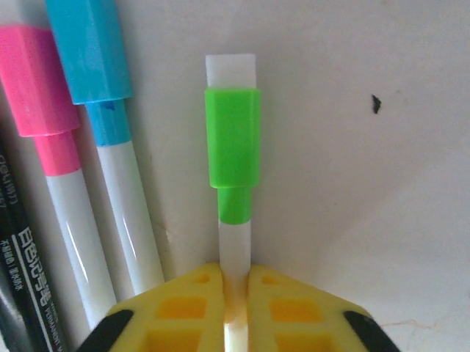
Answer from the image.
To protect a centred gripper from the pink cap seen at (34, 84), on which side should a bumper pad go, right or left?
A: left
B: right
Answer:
A
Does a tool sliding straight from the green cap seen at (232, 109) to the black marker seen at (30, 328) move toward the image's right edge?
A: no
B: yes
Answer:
A
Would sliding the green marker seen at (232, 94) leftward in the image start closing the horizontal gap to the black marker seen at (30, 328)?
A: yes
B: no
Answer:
A
